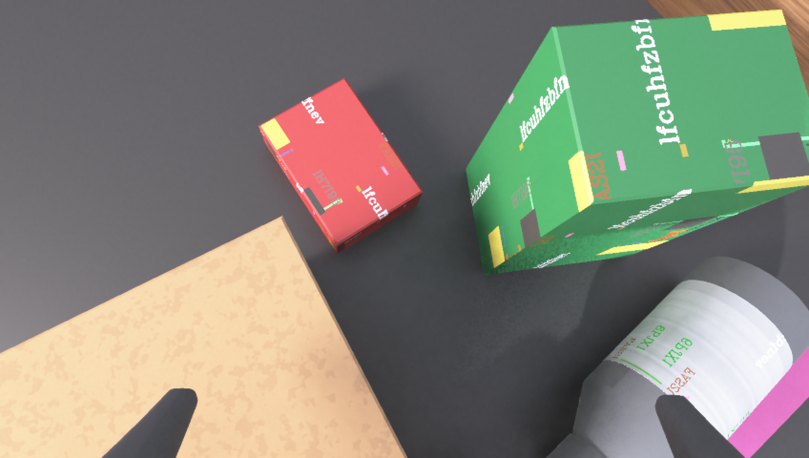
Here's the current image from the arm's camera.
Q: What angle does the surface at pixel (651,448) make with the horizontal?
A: 29 degrees
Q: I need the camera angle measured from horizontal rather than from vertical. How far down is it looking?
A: 76 degrees
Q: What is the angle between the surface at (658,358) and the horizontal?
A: 45 degrees
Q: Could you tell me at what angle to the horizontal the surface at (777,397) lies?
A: 0 degrees
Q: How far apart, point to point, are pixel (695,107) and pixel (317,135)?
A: 5.7 inches
